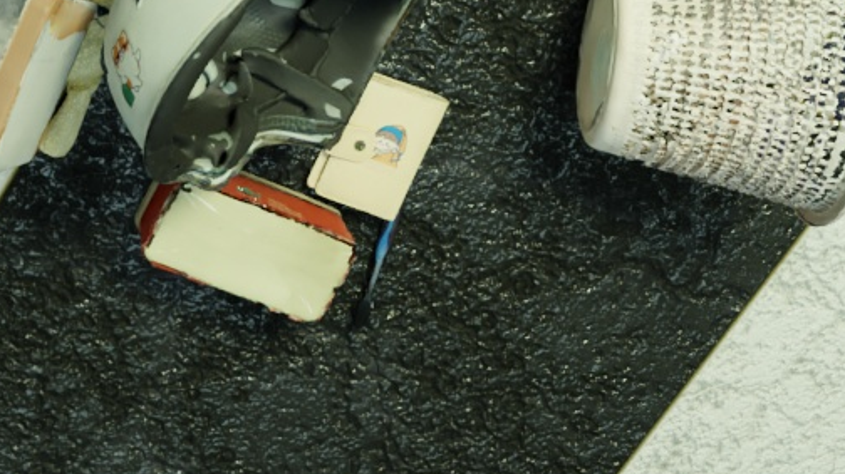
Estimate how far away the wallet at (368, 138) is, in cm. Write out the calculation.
Edges: (404, 82), (345, 207)
Real size ≈ 11.5 cm
Size in the image = √((404 − 345)² + (207 − 82)²) = 138 px
Focal length ≈ 1540 px
Distance = focal length × real size ÷ size in the image = 1540 × 11.5 ÷ 138 = 128.3 cm
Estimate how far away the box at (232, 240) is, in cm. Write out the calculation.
Edges: (142, 202), (345, 280)
Real size ≈ 17.9 cm
Size in the image = √((345 − 142)² + (280 − 202)²) = 217 px
Distance = focal length × real size ÷ size in the image = 1540 × 17.9 ÷ 217 = 127.0 cm
